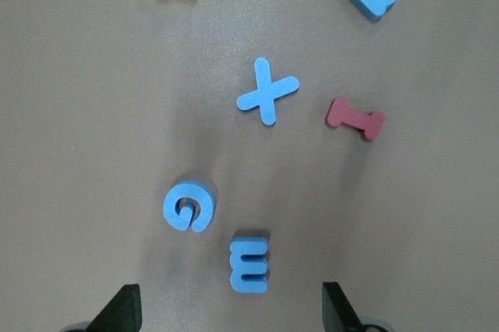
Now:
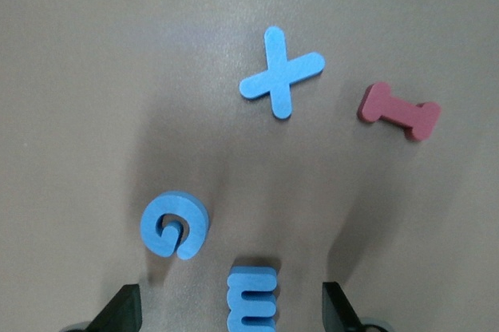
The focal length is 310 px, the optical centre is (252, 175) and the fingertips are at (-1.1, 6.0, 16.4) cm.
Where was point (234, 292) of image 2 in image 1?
[235, 256]
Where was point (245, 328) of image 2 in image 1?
[244, 283]
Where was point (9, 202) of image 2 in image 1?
[59, 191]
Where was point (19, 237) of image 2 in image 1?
[68, 218]
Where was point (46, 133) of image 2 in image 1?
[88, 138]
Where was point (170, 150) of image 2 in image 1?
[184, 149]
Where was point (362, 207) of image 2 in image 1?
[331, 191]
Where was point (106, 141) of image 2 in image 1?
[135, 143]
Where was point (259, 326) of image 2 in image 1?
[254, 281]
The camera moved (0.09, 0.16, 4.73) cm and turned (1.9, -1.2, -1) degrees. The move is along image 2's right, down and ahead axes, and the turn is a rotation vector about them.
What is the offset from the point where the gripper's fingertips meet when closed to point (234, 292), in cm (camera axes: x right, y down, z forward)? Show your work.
Same point in image 1: (235, 256)
Lens distortion: small
Without the rotation = (235, 256) rotated by (-1.9, 1.2, 1) degrees = (240, 267)
Disparity in y = 267 - 292 = -25 px
Pixels from centre = 267 - 175 = 92 px
Depth = (focal length · move down - pixels from centre · move ahead) / disparity = (310 · 0.16 - 92 · 4.73) / (-25) = (49.6 - 435.16) / (-25) = -385.56 / (-25) = 15.4 cm
Right of the camera = (x - centre x) · depth / focal length = (234 - 252) · 15.4 / 310 = -0.9 cm
Down from the camera = (y - centre y) · depth / focal length = (292 - 175) · 15.4 / 310 = 5.8 cm
From the fingertips = (right, down, depth) - fingertips = (-0.9, 5.8, 15.4) - (-1.1, 6.0, 16.4) = (0.2, -0.2, -1.0) cm
Between the fingers? yes
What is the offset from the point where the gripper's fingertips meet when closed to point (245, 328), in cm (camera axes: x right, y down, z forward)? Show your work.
Same point in image 1: (244, 283)
Lens distortion: small
Without the rotation = (244, 283) rotated by (-1.9, 1.2, 1) degrees = (248, 295)
Disparity in y = 295 - 328 = -33 px
Pixels from centre = 295 - 175 = 120 px
Depth = (focal length · move down - pixels from centre · move ahead) / disparity = (310 · 0.16 - 120 · 4.73) / (-33) = (49.6 - 567.6) / (-33) = -518 / (-33) = 15.7 cm
Right of the camera = (x - centre x) · depth / focal length = (245 - 252) · 15.7 / 310 = -0.4 cm
Down from the camera = (y - centre y) · depth / focal length = (328 - 175) · 15.7 / 310 = 7.7 cm
From the fingertips = (right, down, depth) - fingertips = (-0.4, 7.7, 15.7) - (-1.1, 6.0, 16.4) = (0.7, 1.7, -0.7) cm
Between the fingers? maybe
